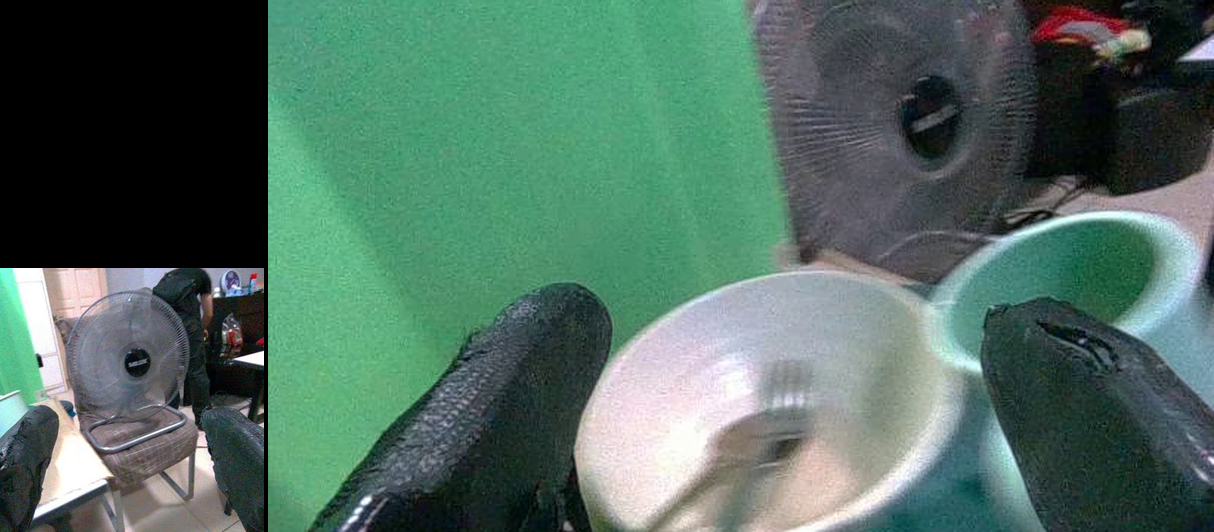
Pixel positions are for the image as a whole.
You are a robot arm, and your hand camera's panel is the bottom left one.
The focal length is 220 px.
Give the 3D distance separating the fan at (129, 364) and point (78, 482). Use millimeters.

479 mm

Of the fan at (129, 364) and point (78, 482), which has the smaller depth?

point (78, 482)

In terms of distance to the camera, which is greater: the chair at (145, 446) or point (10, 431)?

the chair at (145, 446)

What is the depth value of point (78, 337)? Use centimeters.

66.4 cm

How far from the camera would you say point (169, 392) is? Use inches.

32.4 in

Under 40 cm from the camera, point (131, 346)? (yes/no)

no

